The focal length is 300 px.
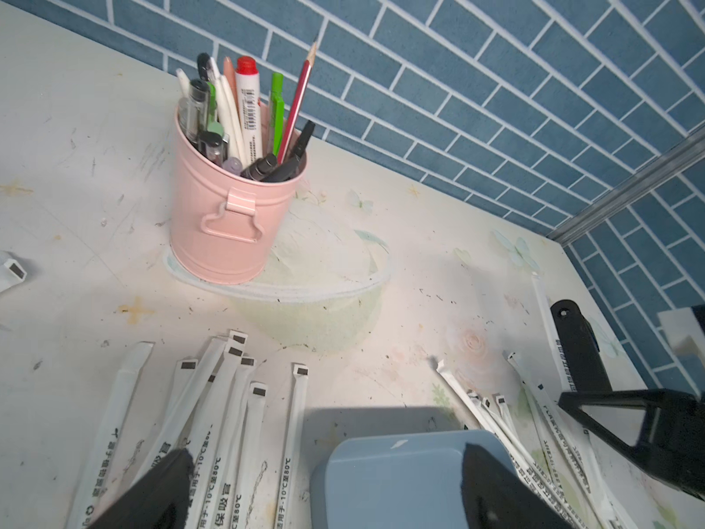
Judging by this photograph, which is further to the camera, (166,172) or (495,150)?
(495,150)

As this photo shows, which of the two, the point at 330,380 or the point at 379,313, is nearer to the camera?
the point at 330,380

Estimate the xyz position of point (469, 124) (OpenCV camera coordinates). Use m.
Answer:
(0.200, -0.225, 0.553)

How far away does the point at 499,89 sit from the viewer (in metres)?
0.515

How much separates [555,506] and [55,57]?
703 millimetres

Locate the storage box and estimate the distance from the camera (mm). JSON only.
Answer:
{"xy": [386, 485], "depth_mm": 239}

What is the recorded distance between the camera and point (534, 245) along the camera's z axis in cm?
71.1

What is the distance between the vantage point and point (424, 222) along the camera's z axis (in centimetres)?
51.1

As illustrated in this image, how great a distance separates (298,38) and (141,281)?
365mm

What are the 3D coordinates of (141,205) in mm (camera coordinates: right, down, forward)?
(-199, -52, 264)

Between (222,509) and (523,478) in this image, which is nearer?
(222,509)

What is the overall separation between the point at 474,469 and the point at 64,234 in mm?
306

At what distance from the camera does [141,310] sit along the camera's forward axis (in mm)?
215

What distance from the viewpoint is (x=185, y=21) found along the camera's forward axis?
37.5 centimetres

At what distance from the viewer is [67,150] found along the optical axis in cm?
25.7

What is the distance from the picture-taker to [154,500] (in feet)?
0.213

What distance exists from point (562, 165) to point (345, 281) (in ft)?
1.866

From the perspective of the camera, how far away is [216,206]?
0.197 m
